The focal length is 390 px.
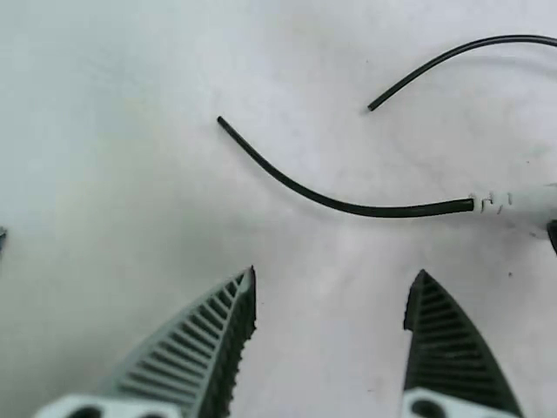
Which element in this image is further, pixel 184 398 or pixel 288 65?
pixel 288 65

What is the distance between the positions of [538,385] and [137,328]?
157 millimetres

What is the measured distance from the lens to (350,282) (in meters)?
0.16

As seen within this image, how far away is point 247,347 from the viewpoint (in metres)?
0.16

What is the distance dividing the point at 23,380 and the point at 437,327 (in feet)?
0.52

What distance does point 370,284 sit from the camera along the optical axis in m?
0.16

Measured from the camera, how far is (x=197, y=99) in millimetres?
174

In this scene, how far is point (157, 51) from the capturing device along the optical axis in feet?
0.59

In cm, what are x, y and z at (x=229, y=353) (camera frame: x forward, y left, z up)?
(10.0, 1.0, -3.8)

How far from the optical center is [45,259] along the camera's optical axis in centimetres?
16.7

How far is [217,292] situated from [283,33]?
0.12 meters

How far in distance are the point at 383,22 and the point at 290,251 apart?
4.33 inches

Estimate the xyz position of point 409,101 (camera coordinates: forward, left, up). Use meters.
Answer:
(0.171, -0.060, 0.044)

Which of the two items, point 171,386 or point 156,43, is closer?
point 171,386

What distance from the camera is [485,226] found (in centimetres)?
16.0

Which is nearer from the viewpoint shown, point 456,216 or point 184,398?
point 184,398

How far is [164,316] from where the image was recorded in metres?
0.16

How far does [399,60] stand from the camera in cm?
17.4

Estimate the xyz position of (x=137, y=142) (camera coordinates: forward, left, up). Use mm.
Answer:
(172, 57, 27)

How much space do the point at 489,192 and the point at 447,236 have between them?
0.03 m

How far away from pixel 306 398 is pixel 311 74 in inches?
5.26
